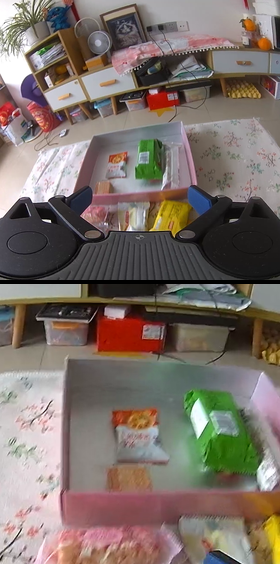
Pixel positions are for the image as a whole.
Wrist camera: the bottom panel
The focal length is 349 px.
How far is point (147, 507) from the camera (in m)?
0.262
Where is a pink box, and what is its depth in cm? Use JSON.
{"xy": [191, 506], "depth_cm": 26.3}
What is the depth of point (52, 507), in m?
0.294
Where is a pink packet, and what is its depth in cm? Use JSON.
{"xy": [109, 553], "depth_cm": 23.2}
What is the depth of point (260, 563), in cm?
25.8
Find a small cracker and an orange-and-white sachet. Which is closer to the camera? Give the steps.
Small cracker: pixel (128, 478), depth ≈ 28.6 cm
Orange-and-white sachet: pixel (137, 436), depth ≈ 33.5 cm
Compare the depths: 28.6 < 33.5
Closer to the camera: small cracker
